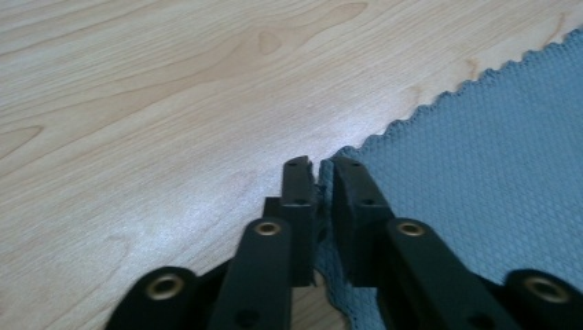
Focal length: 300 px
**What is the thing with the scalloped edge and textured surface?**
A cloth

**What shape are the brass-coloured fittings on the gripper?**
Round, like rings

**How far from the camera would you say the point at 146,227 is, in meters? Round it.**
Approximately 0.11 m.

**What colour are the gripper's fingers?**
Black

**Is distance camera to the point at 62,79 smaller than 0.3 m? Answer yes or no.**
Yes

**Range to the cloth at 481,171, in meters? Round it.**
Around 0.12 m.

